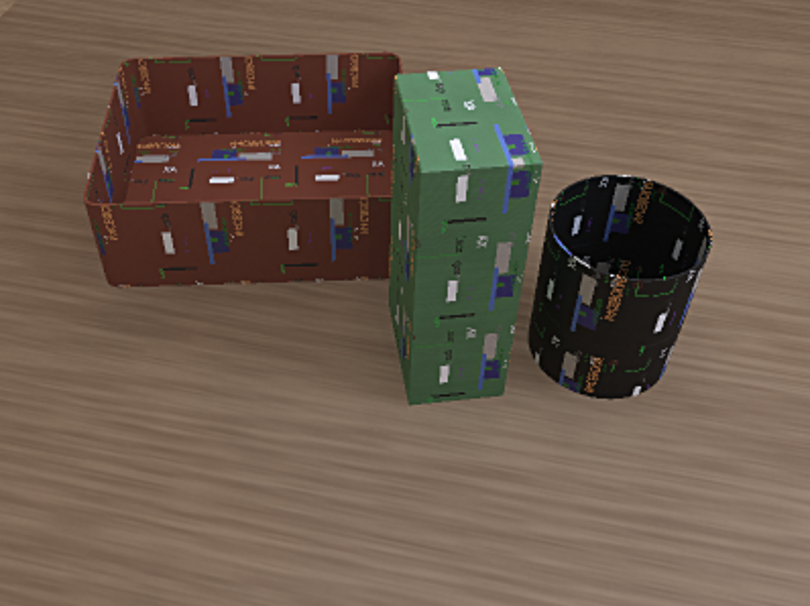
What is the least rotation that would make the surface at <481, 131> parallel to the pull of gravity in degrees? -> 90°
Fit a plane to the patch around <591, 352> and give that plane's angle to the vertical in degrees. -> 1°
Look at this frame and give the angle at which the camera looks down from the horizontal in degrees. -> 47°
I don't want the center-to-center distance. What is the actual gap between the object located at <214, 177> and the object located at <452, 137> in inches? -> 0.9 inches
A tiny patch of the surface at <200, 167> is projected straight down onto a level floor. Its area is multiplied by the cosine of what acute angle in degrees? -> 0°
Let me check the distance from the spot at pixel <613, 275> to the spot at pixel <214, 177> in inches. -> 12.9 inches
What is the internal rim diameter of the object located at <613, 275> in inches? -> 3.3 inches
